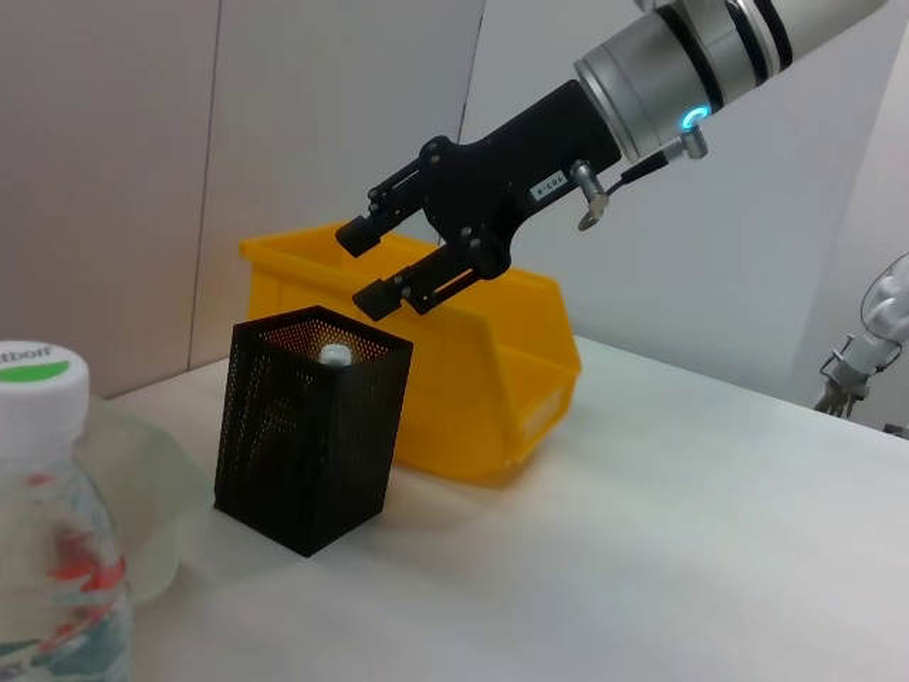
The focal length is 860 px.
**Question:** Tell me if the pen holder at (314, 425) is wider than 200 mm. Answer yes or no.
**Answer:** no

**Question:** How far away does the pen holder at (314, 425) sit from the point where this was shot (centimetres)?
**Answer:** about 44.0 cm

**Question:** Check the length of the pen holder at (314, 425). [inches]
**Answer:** about 5.4 in

